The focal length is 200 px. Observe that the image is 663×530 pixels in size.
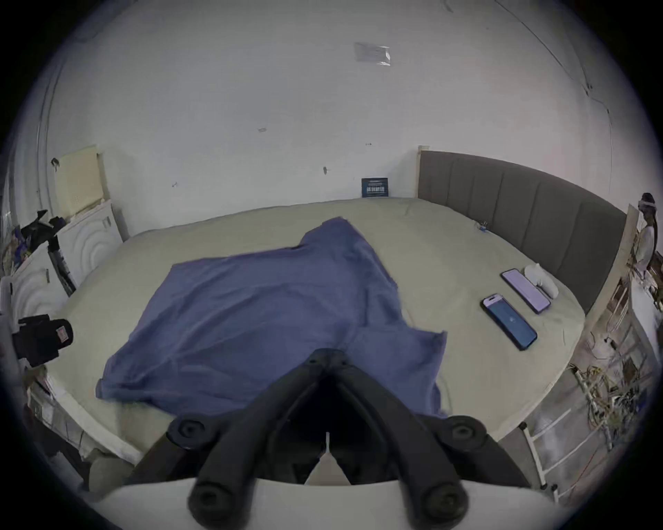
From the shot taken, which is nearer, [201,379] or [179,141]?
[201,379]

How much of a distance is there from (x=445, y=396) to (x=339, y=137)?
1209 millimetres

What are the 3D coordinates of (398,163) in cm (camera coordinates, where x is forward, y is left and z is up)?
(109.3, -42.3, 64.5)

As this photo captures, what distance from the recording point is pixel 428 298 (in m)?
0.371

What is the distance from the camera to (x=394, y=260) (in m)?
0.498

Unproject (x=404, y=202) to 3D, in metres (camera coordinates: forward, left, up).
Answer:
(0.972, -0.389, 0.336)

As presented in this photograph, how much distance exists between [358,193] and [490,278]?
939mm

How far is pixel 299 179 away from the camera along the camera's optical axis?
3.502 feet

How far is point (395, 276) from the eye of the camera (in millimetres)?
441

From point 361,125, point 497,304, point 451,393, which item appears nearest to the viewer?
point 451,393

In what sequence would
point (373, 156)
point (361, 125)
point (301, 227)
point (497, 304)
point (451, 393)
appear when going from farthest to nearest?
point (373, 156), point (361, 125), point (301, 227), point (497, 304), point (451, 393)

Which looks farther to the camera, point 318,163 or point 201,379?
point 318,163

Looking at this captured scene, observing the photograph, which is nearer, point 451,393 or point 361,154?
point 451,393

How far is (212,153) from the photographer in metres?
0.889

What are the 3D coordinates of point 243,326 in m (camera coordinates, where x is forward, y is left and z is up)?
(0.328, 0.163, -0.112)

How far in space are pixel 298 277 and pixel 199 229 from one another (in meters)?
0.775

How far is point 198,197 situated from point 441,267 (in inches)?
51.75

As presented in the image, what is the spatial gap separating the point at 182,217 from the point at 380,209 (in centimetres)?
123.3

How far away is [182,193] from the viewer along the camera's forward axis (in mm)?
960

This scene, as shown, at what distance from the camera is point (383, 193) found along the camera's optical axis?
118.1 centimetres

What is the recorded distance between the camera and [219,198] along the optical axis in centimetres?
102.9

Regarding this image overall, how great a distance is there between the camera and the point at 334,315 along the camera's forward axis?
343 mm

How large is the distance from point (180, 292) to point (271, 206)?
2.643 feet
